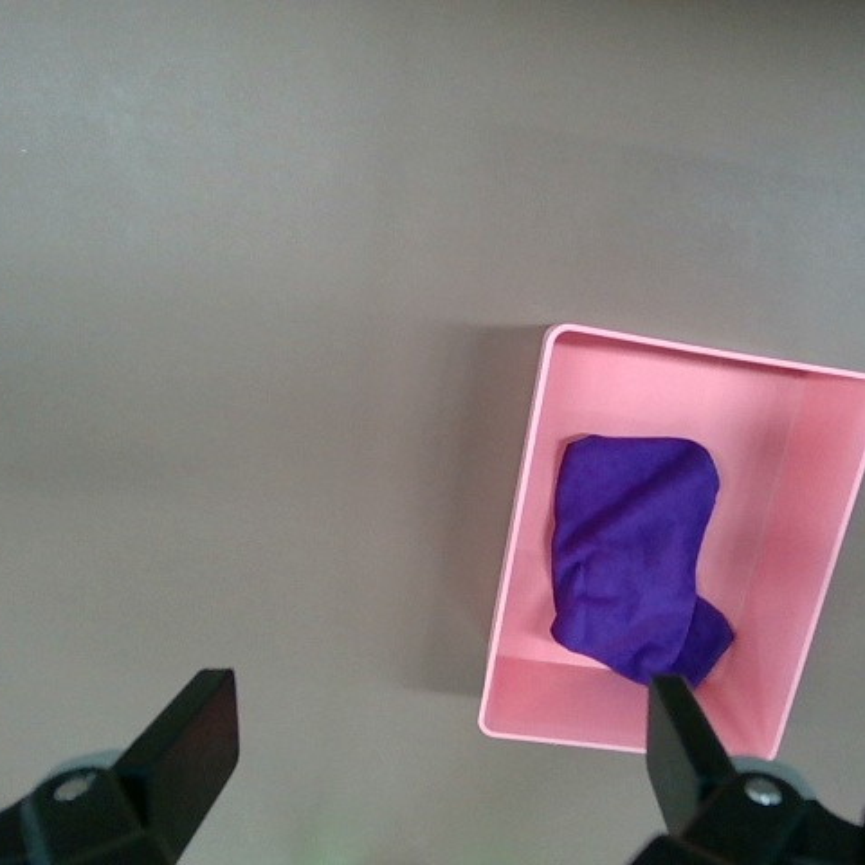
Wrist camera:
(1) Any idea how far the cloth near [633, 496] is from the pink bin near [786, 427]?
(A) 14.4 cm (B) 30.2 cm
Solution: A
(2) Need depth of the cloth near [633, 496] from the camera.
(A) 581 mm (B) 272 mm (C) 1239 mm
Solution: A
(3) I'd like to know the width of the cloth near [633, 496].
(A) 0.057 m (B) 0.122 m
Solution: B
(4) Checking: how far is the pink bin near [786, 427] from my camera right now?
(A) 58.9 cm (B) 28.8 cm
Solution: A
